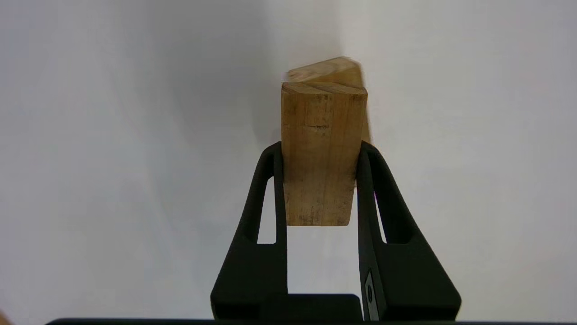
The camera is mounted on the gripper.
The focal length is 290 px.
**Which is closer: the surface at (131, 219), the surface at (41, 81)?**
the surface at (41, 81)

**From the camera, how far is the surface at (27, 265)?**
approximately 8.7 inches

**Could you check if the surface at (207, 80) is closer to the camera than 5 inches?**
no

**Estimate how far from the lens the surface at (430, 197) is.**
approximately 10.2 inches

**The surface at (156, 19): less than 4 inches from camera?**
no

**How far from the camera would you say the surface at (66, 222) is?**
approximately 8.3 inches

